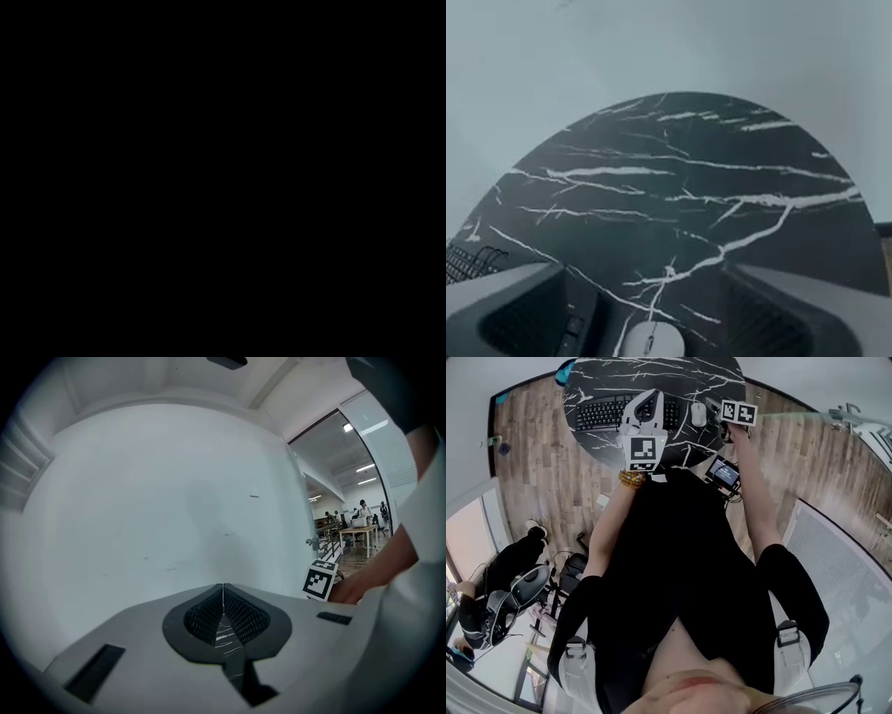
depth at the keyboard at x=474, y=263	31.7 cm
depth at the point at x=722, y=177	31.6 cm
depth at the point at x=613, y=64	49.5 cm
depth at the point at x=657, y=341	18.8 cm
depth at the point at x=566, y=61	50.9 cm
